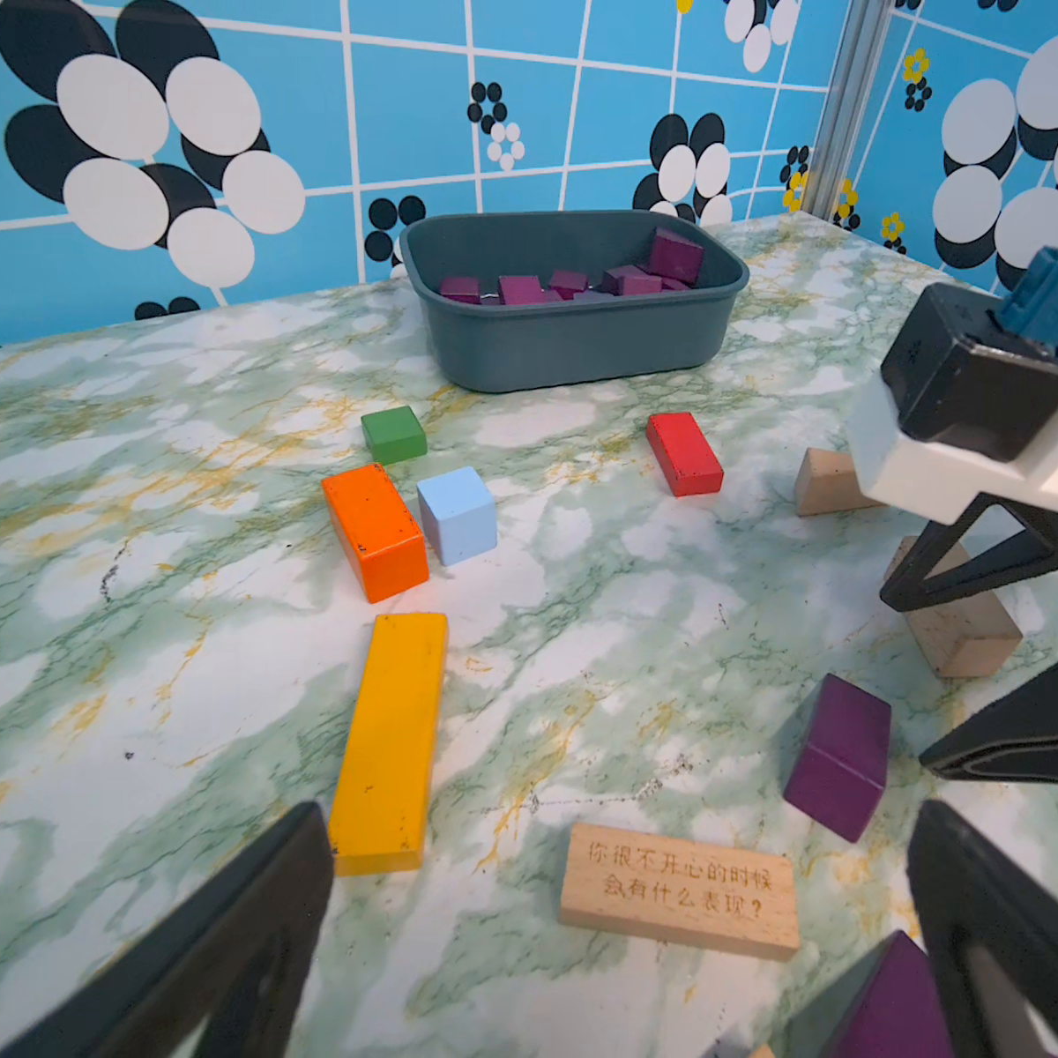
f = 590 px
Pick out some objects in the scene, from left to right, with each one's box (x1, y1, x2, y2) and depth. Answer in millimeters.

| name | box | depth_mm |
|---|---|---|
| orange block | [323, 463, 429, 603] | 264 |
| yellow block | [330, 614, 448, 876] | 195 |
| green block | [361, 406, 428, 465] | 347 |
| gray plastic bin | [400, 210, 749, 392] | 378 |
| light blue cube | [417, 467, 497, 566] | 282 |
| purple block | [440, 277, 481, 304] | 457 |
| purple block | [499, 276, 545, 306] | 424 |
| wooden block | [558, 823, 800, 961] | 190 |
| purple block | [604, 265, 661, 296] | 445 |
| red block | [646, 413, 724, 496] | 356 |
| purple block | [647, 227, 704, 286] | 499 |
| purple block | [785, 674, 890, 842] | 217 |
| wooden block | [794, 448, 881, 517] | 337 |

